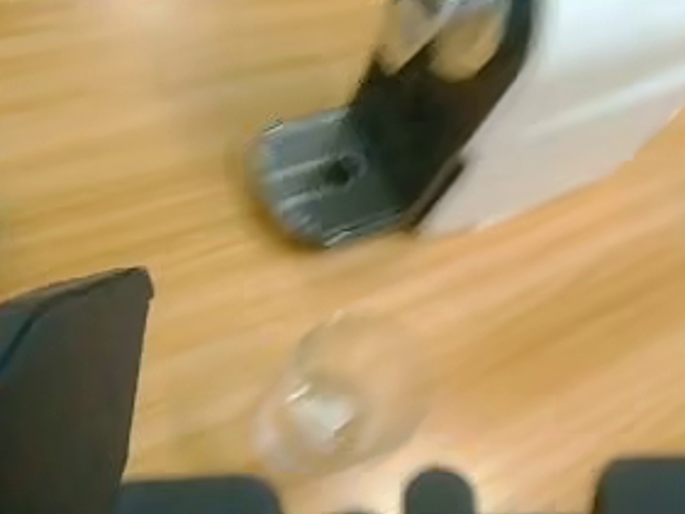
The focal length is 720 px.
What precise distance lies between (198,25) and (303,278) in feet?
0.614

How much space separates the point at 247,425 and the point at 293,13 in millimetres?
295

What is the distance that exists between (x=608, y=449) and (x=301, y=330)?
222mm

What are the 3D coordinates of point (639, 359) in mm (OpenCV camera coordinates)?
(215, 74, 503)

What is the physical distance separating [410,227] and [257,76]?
0.143 metres

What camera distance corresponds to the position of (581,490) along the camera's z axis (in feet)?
1.466

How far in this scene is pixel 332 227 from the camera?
44.1 centimetres

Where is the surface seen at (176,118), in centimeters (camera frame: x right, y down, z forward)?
(-10.1, -8.5, 47.1)

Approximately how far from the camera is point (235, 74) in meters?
0.498

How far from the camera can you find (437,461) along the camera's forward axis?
43.9 cm

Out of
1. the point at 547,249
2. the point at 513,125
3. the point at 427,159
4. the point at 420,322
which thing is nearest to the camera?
the point at 513,125

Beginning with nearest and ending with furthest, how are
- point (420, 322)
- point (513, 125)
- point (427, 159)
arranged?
1. point (513, 125)
2. point (427, 159)
3. point (420, 322)

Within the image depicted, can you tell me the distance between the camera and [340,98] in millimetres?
516

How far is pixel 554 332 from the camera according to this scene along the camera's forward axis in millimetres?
490

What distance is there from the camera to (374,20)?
0.554 m

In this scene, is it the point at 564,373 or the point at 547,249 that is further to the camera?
the point at 547,249

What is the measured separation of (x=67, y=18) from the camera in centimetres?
47.8

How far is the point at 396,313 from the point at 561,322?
0.410 feet

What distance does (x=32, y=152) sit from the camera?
1.428 feet

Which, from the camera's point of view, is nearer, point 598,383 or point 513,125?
point 513,125

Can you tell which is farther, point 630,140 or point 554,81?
point 630,140

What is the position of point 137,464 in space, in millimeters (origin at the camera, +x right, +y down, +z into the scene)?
(-106, 108, 380)

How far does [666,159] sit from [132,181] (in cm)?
42.2
